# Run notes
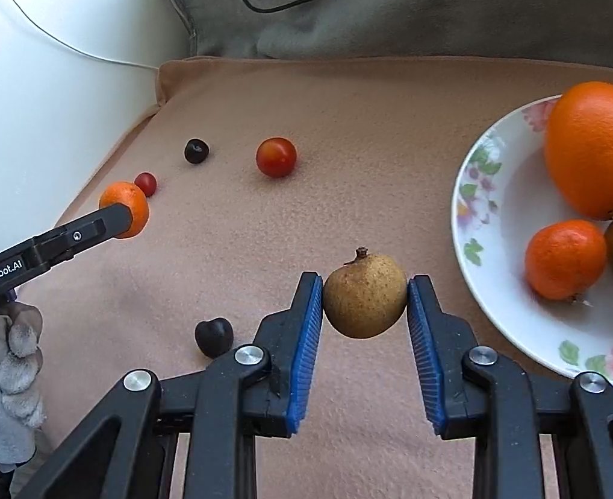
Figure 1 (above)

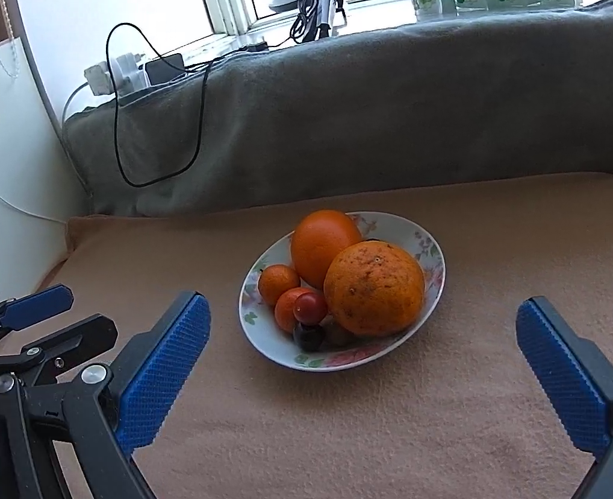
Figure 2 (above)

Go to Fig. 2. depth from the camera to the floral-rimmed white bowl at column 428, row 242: 31 cm
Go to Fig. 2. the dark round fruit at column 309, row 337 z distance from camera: 27 cm
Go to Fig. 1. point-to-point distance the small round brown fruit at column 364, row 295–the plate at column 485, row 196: 11 cm
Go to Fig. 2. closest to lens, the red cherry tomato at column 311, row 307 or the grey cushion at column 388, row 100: the red cherry tomato
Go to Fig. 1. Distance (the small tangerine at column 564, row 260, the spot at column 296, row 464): 16 cm
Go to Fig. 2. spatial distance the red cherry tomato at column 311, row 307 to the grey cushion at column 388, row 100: 21 cm
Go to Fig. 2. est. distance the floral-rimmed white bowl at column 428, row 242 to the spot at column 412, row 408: 15 cm
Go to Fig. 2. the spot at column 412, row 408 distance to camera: 23 cm
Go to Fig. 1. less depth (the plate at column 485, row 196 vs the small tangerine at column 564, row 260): the small tangerine
